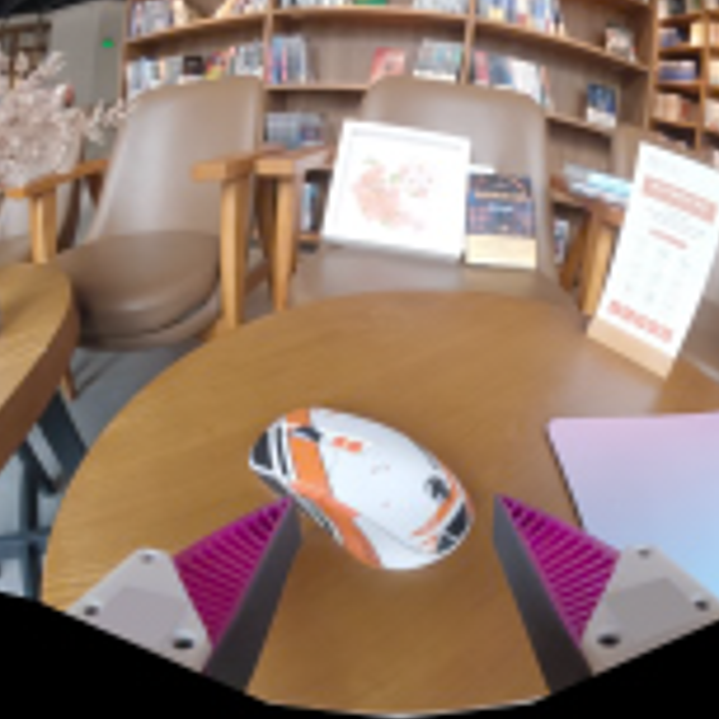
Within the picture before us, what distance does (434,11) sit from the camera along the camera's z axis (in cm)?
117.6

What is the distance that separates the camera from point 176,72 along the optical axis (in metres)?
1.470

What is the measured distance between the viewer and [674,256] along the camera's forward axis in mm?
293

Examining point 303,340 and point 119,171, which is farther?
point 119,171

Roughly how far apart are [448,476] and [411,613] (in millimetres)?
72

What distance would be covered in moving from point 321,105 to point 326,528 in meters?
2.014

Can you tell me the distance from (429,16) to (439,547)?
5.986 feet

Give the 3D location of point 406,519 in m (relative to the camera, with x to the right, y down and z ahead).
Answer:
(0.021, 0.074, 0.180)

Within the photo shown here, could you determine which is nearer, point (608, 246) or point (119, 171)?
point (608, 246)

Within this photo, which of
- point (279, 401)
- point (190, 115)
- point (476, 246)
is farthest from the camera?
point (190, 115)

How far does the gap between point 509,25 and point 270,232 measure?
1.299m

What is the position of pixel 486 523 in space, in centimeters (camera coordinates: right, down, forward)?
(6.9, 9.2, 20.8)

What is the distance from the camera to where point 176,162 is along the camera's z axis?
0.869 m

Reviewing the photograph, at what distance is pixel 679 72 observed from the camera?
173.2 cm

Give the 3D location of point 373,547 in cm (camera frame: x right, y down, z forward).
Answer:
(0.5, 9.1, 18.6)

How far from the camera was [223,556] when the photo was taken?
0.108m

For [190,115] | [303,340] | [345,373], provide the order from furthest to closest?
[190,115], [303,340], [345,373]

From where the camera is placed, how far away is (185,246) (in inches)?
32.04

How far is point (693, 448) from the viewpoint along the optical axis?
243mm

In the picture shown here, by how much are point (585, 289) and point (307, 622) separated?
2.355 feet

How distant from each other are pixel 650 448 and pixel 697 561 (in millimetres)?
105

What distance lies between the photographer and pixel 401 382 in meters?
0.309

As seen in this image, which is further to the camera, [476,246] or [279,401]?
[476,246]
